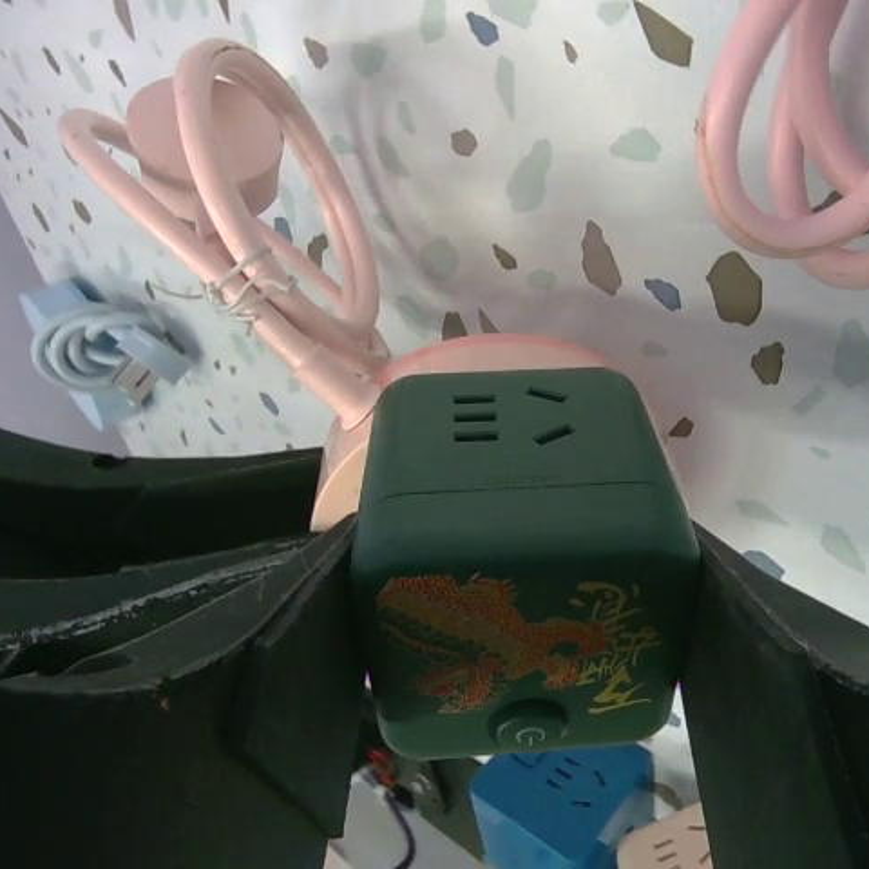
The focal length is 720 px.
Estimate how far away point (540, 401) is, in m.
0.14
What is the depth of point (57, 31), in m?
0.33
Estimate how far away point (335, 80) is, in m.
0.23
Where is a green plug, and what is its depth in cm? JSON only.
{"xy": [524, 571], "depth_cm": 11.0}
